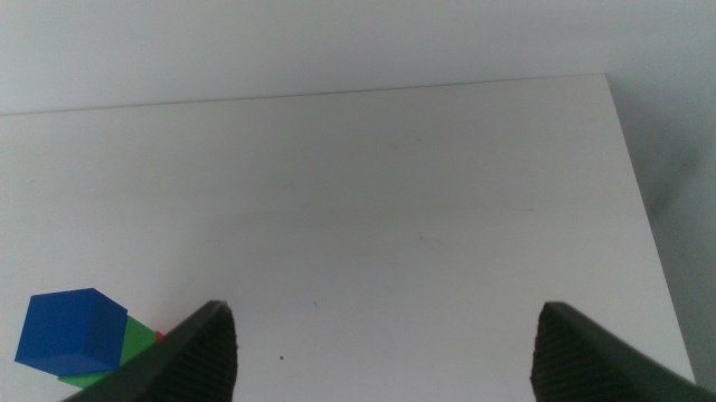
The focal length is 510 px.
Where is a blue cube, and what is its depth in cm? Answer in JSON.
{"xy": [71, 331], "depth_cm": 36.6}
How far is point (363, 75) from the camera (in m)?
0.657
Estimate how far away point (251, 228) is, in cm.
58.0
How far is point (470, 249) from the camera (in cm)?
52.8
